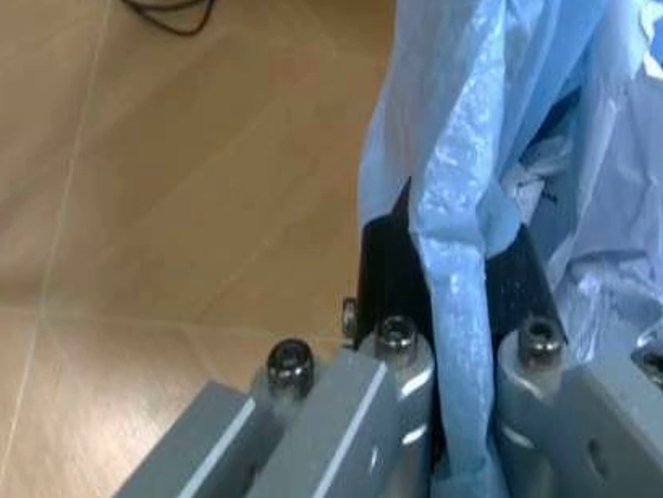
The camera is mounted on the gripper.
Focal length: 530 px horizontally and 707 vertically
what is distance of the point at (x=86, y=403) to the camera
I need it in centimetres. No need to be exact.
It's roughly 79 cm from the lens.
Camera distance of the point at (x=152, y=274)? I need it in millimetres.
Around 844 mm.
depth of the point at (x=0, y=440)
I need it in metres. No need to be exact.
Estimated at 0.77 m.
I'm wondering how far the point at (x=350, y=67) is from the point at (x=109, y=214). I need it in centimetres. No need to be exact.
That's roughly 44 cm.
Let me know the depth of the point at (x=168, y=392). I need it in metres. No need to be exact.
The depth is 0.80 m.
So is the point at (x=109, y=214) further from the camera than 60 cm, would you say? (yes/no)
yes
